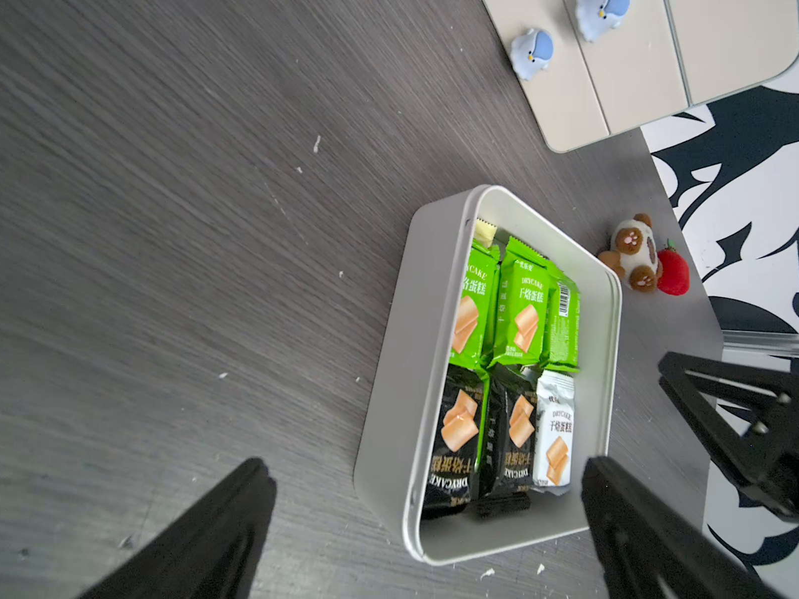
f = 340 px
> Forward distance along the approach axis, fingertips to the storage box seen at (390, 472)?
Close to 0.047 meters.
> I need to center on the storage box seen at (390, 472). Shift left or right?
Left.
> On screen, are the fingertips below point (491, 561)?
No.
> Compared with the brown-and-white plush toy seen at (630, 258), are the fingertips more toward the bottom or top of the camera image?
The fingertips are nearer the bottom of the camera image than the brown-and-white plush toy seen at (630, 258).
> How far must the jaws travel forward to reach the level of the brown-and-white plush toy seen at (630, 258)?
Estimated 0.286 meters.
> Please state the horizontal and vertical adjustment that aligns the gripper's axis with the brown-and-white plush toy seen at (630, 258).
The gripper should go 0.239 meters to the right and 0.050 meters down.
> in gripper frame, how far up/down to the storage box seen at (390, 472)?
The gripper's vertical error to the storage box seen at (390, 472), expressed in its own frame, is 0.060 meters down.
